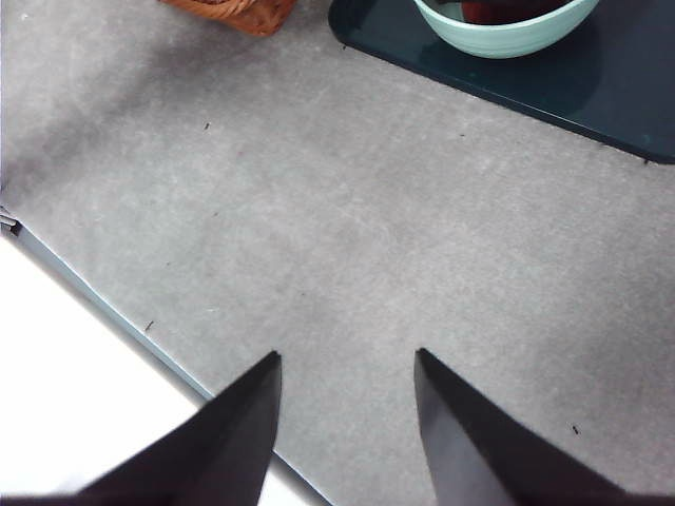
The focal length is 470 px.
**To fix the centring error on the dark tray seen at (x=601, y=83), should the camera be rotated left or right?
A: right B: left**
A

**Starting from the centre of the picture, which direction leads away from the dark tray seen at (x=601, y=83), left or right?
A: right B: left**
B

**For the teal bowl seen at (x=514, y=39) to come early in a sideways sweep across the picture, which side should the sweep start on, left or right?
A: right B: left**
A

